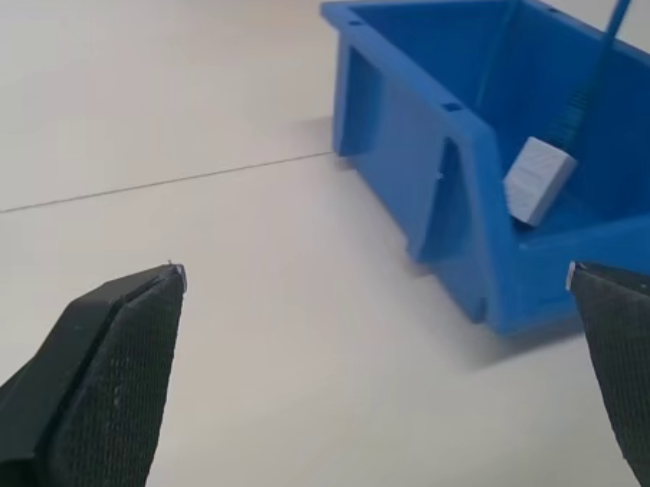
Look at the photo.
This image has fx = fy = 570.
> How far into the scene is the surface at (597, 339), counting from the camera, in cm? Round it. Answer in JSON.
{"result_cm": 9}
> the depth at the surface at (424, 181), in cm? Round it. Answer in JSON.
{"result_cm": 24}
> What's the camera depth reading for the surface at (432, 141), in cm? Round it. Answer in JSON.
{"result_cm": 23}
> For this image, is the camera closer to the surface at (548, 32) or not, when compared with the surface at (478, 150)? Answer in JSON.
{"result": false}
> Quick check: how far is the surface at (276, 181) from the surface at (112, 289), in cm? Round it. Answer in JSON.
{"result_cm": 23}
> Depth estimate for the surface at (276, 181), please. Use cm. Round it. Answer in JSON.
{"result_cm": 31}
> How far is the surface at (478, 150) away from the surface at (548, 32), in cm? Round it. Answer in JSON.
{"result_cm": 15}
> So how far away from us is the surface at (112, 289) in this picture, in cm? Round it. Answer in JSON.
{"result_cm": 9}
